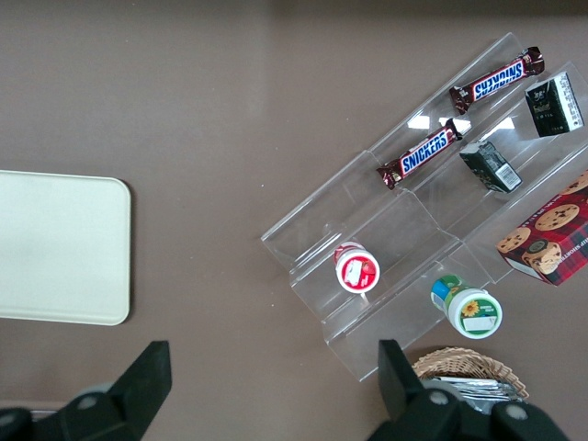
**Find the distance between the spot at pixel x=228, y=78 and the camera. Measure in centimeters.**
About 58.5cm

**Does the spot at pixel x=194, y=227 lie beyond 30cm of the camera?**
Yes

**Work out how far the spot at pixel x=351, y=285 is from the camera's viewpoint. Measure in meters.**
About 0.411m

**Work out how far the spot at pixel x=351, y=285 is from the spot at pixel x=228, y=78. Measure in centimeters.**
About 38.7cm

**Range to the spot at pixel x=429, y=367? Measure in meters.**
About 0.599m

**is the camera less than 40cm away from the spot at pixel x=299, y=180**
No

